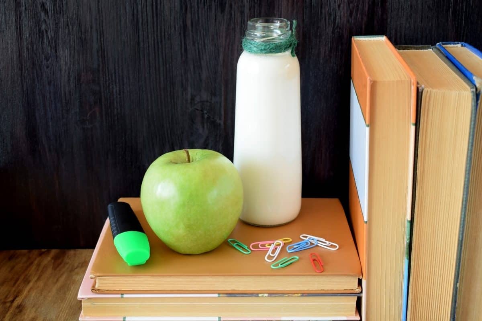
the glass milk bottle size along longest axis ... 16.0 cm
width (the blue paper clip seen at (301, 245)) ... 0.7 cm
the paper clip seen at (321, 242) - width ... 0.7 cm
